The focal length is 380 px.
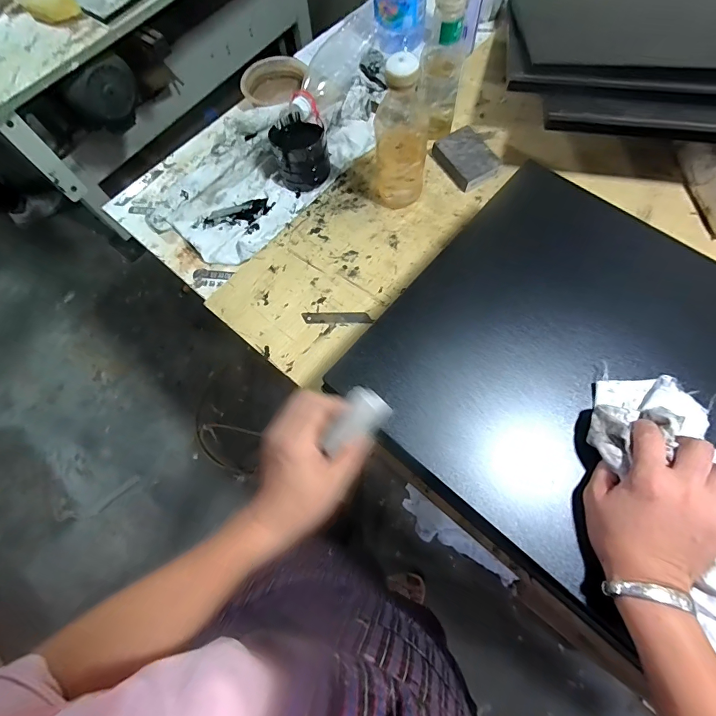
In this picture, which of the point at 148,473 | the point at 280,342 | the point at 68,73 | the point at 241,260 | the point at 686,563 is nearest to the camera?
the point at 686,563

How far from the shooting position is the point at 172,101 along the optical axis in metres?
1.407

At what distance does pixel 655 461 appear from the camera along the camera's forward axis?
0.305 metres

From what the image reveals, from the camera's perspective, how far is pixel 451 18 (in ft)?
1.699

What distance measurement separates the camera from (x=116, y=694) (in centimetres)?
20.7

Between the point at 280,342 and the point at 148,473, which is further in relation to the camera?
the point at 148,473

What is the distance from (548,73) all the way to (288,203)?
0.440m

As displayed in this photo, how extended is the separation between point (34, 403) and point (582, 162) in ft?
6.641

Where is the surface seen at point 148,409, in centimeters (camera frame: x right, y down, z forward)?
(-85.7, 21.0, 157.2)

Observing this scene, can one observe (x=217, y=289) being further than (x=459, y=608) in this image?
No

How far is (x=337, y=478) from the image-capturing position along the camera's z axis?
0.344 m

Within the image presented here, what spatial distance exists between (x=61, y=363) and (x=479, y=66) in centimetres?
179.1

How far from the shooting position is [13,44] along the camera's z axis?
2.653ft

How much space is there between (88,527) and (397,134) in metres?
1.726

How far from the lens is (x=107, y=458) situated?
1.541 m

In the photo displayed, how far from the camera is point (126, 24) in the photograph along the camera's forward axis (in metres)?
0.854

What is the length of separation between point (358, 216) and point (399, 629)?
56.0 cm

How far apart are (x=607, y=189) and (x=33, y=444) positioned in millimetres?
2056

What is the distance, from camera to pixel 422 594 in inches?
48.43

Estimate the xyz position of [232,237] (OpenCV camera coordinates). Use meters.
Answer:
(-0.208, -0.200, 0.637)

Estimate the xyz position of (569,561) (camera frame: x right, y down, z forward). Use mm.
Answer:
(183, 176, 332)

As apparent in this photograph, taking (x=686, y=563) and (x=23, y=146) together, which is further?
(x=23, y=146)

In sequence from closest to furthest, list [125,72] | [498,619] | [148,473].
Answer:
1. [125,72]
2. [498,619]
3. [148,473]
